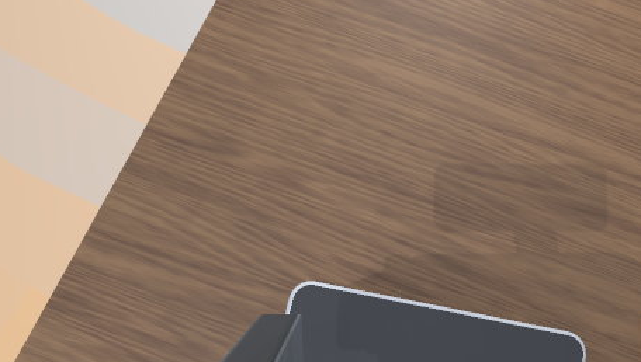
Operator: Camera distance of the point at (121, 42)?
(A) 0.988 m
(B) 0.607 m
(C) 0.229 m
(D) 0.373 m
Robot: D
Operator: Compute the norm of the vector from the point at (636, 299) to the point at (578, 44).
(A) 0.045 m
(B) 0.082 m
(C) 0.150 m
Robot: C
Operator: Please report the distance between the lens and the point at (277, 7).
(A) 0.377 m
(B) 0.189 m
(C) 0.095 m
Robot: A
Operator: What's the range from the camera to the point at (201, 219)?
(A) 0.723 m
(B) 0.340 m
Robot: B
